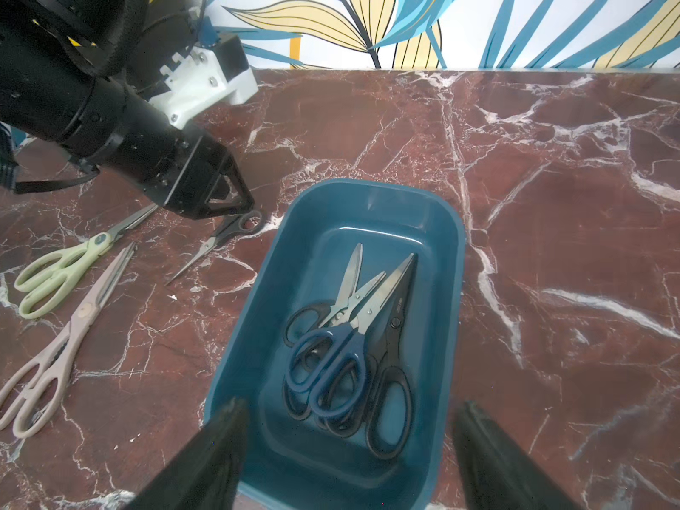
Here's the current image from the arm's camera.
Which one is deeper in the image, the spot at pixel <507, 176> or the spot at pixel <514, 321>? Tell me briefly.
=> Probably the spot at pixel <507, 176>.
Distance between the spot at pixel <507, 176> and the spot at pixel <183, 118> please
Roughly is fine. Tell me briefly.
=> approx 341 mm
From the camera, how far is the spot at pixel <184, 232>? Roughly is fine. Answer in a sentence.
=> The spot at pixel <184, 232> sits about 379 mm away.
